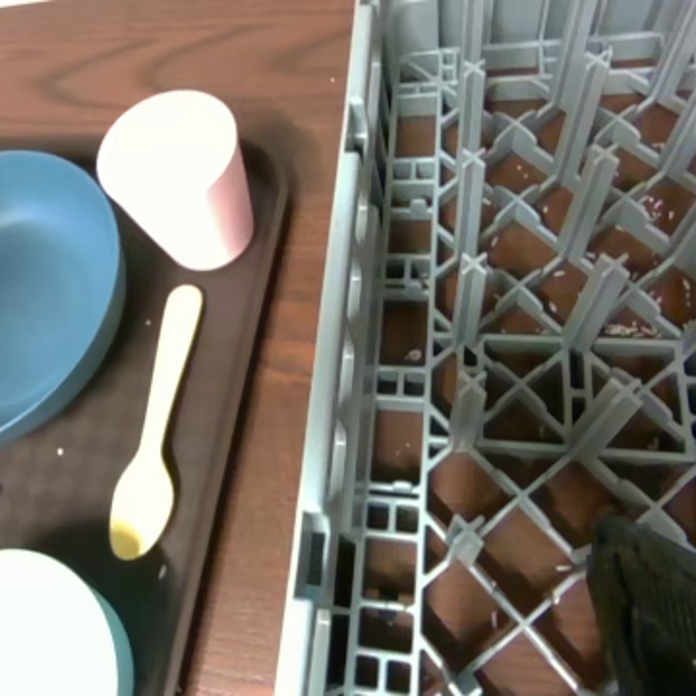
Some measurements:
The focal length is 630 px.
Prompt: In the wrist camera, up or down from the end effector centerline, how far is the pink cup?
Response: It's 1.7 centimeters up.

